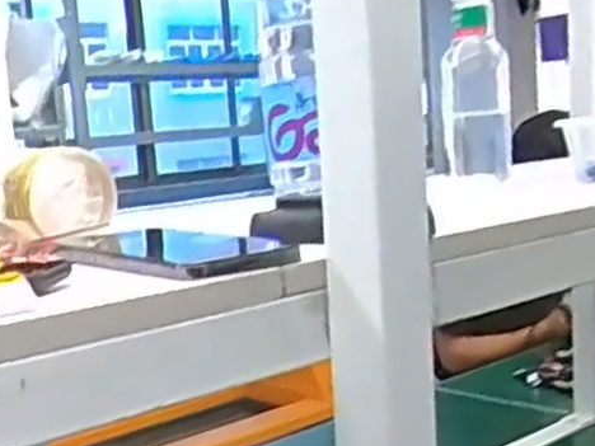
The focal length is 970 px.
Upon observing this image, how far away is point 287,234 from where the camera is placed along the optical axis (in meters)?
0.58

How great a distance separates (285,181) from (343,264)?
0.15 m

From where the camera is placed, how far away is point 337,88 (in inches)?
19.42

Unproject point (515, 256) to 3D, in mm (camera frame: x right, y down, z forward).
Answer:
(363, 56, 1635)

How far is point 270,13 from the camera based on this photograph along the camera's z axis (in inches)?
25.39

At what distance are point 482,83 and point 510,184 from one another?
0.356 feet

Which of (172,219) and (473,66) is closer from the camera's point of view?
(172,219)

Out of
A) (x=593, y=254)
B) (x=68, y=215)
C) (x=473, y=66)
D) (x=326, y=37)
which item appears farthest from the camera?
(x=593, y=254)

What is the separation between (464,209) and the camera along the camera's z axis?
3.423ft

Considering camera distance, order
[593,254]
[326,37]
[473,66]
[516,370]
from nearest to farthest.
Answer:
[326,37] < [473,66] < [593,254] < [516,370]

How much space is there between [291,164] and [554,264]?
1.04m

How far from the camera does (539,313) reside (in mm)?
1734

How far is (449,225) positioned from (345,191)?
585mm

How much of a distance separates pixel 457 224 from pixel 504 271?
0.66m

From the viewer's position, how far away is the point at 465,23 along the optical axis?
942 mm

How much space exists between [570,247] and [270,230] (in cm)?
102.7

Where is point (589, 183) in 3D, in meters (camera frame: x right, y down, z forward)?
(0.274, -0.036, 0.930)

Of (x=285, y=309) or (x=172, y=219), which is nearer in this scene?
(x=285, y=309)

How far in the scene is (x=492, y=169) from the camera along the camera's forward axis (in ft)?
3.10

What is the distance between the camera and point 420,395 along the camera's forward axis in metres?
0.50

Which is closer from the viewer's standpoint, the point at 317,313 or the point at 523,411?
the point at 317,313

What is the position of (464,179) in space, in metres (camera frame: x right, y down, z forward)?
(0.165, -0.042, 0.974)

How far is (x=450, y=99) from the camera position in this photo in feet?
3.19
